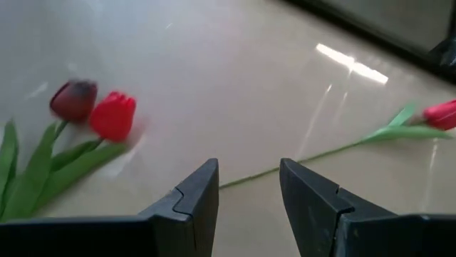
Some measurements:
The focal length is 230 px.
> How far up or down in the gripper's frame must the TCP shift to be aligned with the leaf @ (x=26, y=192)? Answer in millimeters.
down: 64 millimeters
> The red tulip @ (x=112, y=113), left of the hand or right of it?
left
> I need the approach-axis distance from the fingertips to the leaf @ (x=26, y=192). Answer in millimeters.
68 millimeters
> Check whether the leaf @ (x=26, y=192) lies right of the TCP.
no
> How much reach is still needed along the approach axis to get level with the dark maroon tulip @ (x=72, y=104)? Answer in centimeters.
11.2 centimeters
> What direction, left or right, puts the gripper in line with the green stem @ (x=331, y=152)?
right
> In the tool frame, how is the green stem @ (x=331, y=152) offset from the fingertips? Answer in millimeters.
right: 100 millimeters / down: 59 millimeters / forward: 136 millimeters
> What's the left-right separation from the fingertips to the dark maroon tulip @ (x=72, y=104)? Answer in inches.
left: 6.3 inches
